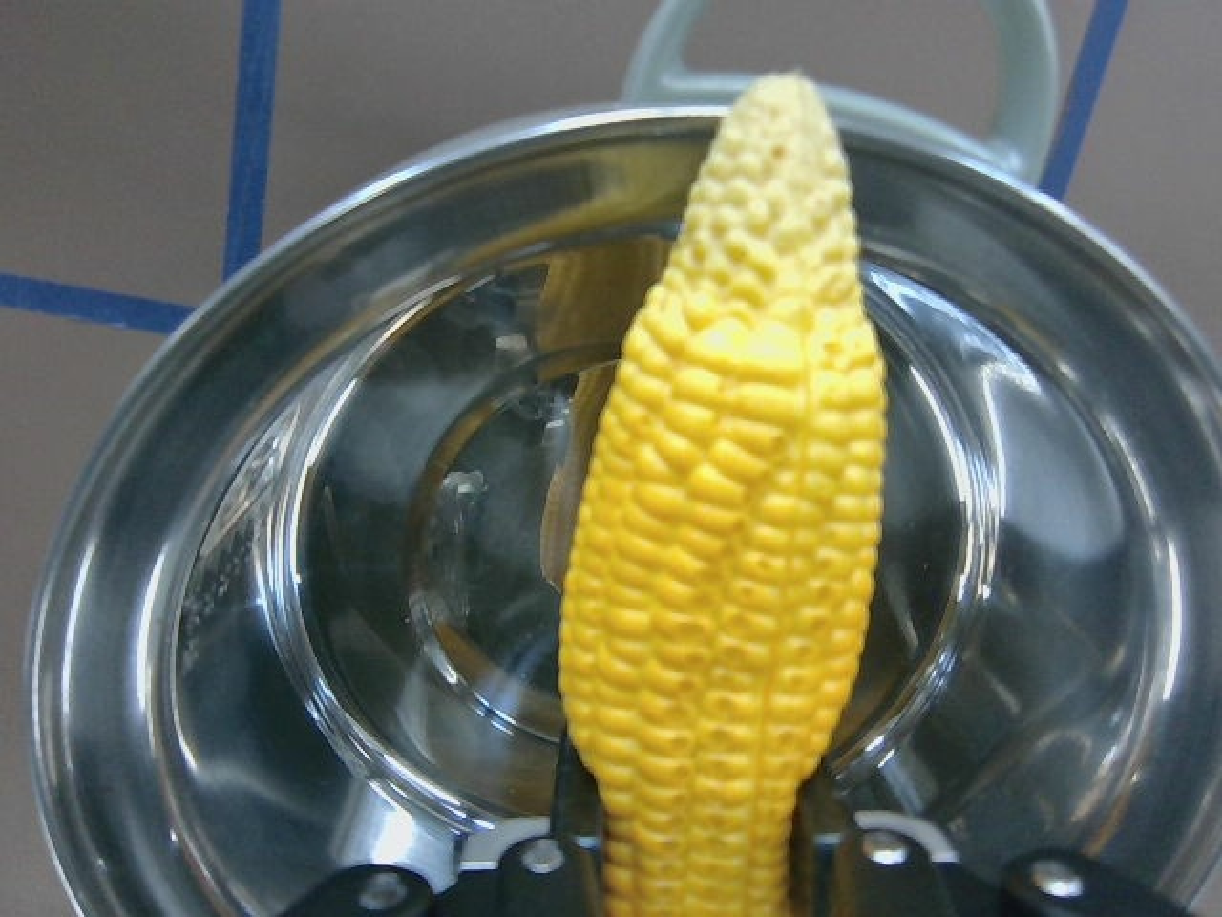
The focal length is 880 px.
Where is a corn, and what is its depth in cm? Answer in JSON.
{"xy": [736, 553], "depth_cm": 11.4}
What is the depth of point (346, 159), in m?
0.253
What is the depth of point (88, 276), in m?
0.257
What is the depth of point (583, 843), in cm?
11.8
